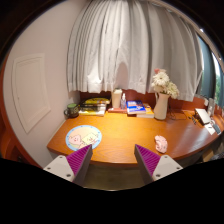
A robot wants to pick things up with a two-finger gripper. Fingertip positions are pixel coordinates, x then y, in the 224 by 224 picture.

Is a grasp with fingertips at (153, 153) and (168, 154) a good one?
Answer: No

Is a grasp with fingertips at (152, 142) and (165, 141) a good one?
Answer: Yes

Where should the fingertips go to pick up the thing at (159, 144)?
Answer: [[153, 145], [167, 147]]

